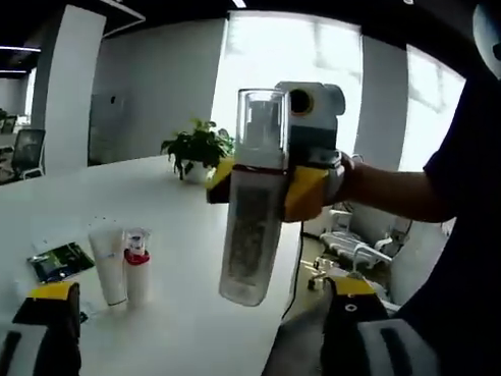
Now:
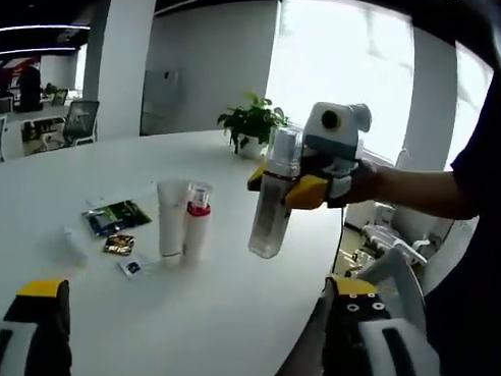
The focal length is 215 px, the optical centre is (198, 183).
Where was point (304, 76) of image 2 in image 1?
hidden
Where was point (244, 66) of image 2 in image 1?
[190, 87]
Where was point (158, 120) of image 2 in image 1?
[106, 145]
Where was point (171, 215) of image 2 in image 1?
[108, 266]
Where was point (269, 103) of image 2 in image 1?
[213, 125]
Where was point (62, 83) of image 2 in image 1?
[13, 107]
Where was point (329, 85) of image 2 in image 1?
hidden
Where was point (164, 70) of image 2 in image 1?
[110, 94]
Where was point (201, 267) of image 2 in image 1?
[149, 311]
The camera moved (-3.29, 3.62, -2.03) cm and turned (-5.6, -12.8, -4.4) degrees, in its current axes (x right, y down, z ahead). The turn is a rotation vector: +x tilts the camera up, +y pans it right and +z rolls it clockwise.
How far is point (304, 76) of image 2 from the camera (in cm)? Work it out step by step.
Match in image 1: hidden, so can't triangulate
Depth by eye ≈ 207.9 cm
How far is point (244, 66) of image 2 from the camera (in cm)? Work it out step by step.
Match in image 1: (190, 87)
Lens distortion: too large to triangulate
Depth by eye ≈ 248.8 cm
